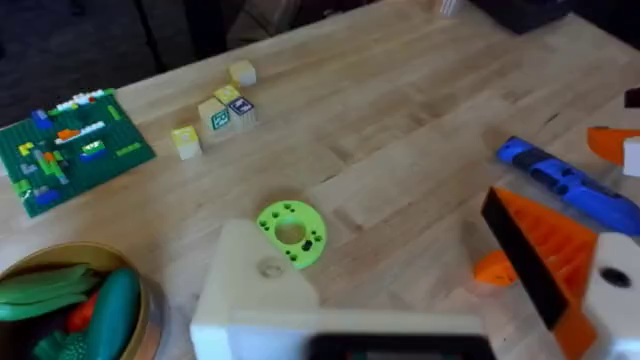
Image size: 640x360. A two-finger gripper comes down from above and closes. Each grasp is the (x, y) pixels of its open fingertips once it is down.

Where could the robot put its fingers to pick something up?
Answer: [[223, 82], [258, 71]]

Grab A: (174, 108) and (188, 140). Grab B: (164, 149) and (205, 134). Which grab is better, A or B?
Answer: B

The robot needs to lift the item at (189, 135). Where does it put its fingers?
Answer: [[170, 152], [205, 141]]

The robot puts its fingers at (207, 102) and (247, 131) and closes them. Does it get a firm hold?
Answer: Yes

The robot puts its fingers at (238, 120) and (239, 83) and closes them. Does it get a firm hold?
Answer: No

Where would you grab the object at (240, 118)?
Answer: [[198, 120], [257, 112]]

